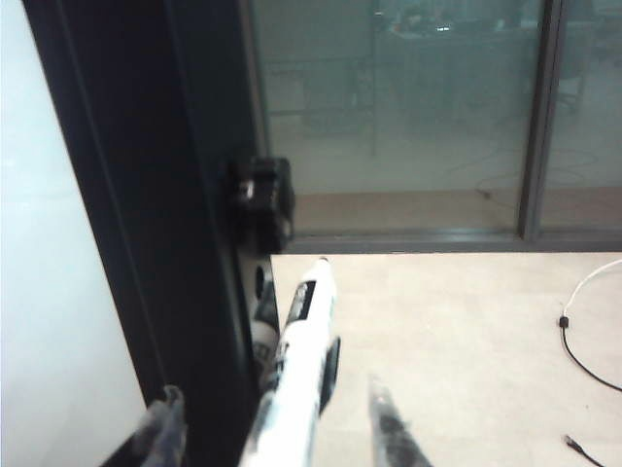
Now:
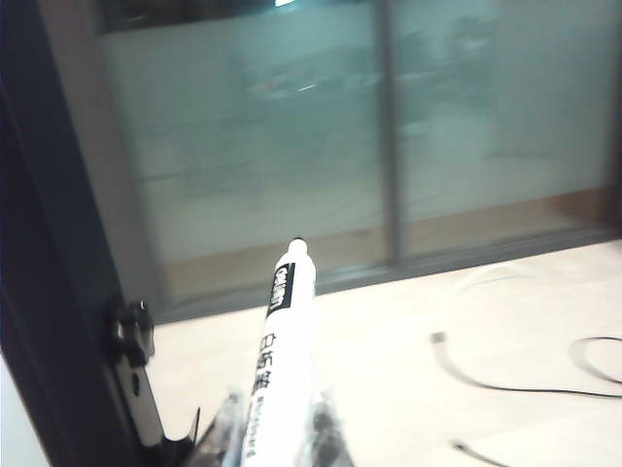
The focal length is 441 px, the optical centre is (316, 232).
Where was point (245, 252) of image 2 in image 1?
[357, 200]
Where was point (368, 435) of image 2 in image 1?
[465, 408]
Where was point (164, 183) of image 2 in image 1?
[287, 119]
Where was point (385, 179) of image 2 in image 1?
[525, 137]
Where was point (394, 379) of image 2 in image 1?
[501, 357]
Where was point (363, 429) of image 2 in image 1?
[461, 401]
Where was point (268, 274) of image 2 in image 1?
[377, 226]
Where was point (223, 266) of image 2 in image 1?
[332, 210]
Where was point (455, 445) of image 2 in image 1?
[566, 441]
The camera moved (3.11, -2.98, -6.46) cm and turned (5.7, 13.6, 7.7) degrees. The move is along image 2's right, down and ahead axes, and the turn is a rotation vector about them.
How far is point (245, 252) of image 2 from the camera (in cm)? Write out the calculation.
Match in image 1: (357, 200)
Lens distortion: small
With the camera's turn undone = (357, 200) rotated by (-5.7, -13.6, -7.7) degrees = (250, 246)
Shift in y = 246 - 252 = -6 px, too small to triangulate
Depth by eye ≈ 185.6 cm
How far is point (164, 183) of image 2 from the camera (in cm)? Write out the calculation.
Match in image 1: (287, 119)
Lens distortion: small
With the camera's turn undone = (287, 119) rotated by (-5.7, -13.6, -7.7) degrees = (167, 173)
Shift in y = 173 - 183 = -10 px
Pixels from centre = 173 - 232 = -59 px
Depth = (focal length · move down - pixels from centre · move ahead) / shift = (441 · (-2.98) - (-59) · (-6.46)) / (-10) = (-1314.18 - 381.14) / (-10) = -1695.32 / (-10) = 169.5 cm
